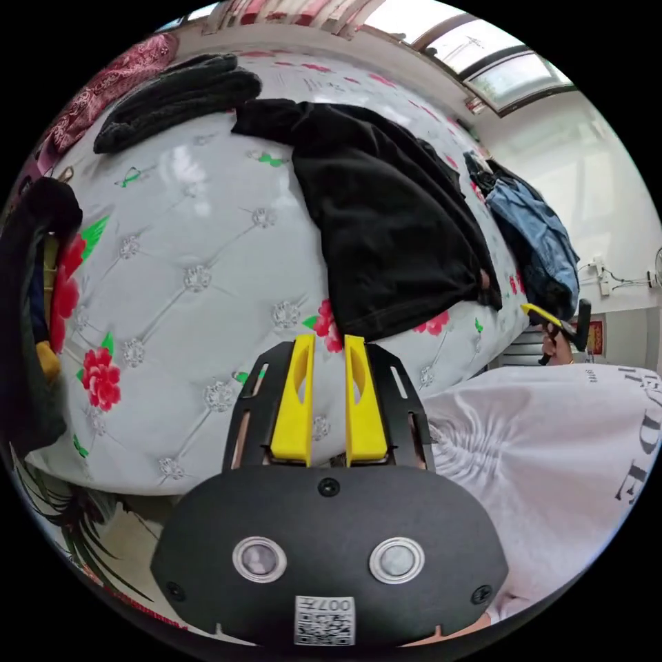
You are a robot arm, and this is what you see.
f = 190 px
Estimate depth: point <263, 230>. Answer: around 277 mm
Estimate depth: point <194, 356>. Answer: around 227 mm
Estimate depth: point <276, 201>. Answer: around 287 mm
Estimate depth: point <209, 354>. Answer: around 237 mm
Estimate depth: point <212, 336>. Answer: around 240 mm
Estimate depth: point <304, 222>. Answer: around 303 mm
